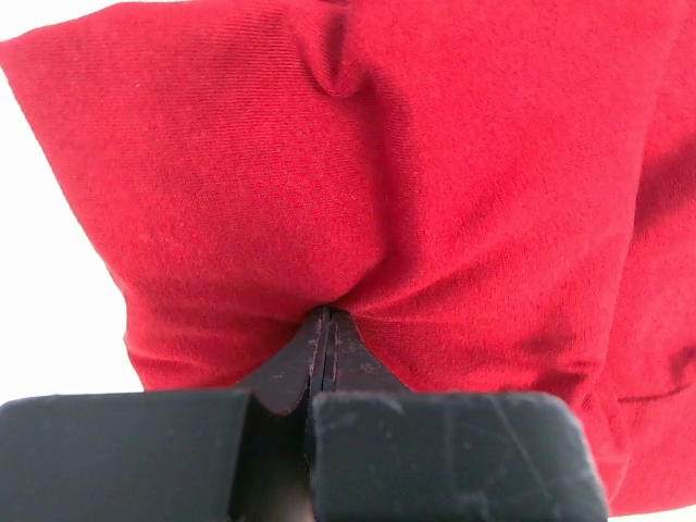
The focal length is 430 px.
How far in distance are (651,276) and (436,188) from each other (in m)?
0.094

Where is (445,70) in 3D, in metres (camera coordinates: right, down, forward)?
(0.024, -0.050, 0.108)

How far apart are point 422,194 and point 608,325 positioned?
3.16 inches

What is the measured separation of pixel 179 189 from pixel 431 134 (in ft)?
0.233

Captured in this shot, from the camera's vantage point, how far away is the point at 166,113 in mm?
113

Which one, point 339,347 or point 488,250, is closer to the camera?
point 339,347

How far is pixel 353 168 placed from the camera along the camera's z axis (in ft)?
0.395

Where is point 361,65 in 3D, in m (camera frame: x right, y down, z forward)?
(0.003, -0.051, 0.107)

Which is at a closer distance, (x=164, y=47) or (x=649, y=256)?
(x=164, y=47)

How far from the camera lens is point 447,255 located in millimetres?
124

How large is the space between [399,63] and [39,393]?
18.0 centimetres

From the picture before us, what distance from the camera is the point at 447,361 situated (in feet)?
0.453

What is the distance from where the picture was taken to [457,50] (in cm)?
10.8

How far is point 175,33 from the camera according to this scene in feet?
0.355

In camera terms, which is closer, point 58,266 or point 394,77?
point 394,77

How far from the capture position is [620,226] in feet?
0.423

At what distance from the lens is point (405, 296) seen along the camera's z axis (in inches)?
5.13

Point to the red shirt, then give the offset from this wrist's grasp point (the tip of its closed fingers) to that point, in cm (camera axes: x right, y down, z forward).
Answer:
[359,163], offset (0.8, -4.5, -3.0)
